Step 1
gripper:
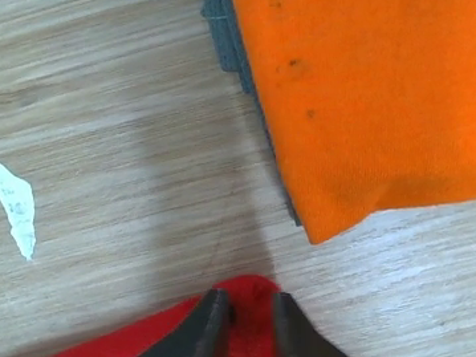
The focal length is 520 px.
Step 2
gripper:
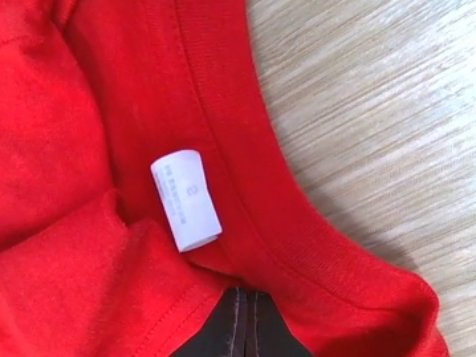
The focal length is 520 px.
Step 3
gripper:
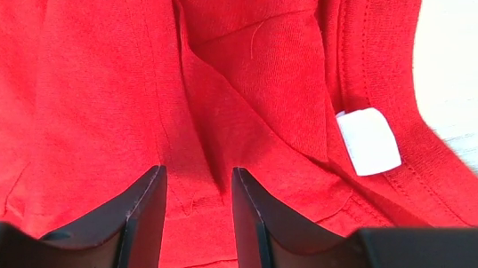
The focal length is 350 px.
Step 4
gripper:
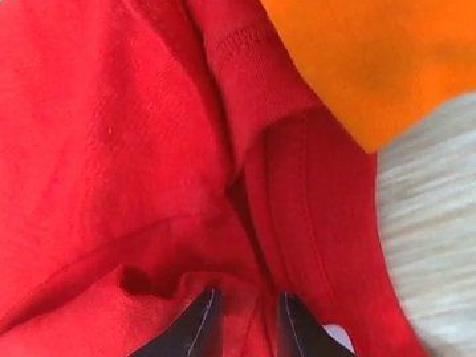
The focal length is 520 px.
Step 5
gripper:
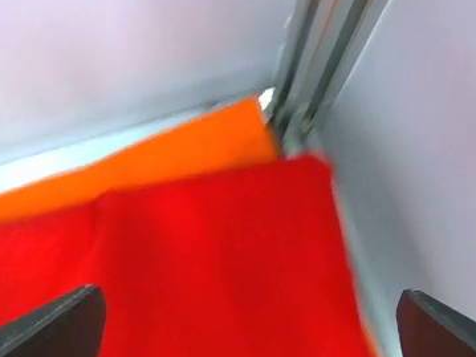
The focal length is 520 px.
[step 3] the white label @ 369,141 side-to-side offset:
right by 7 cm
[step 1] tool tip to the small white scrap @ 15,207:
7 cm
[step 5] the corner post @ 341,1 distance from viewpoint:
22 cm
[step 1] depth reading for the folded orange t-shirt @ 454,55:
11 cm
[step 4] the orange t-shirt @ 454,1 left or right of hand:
right
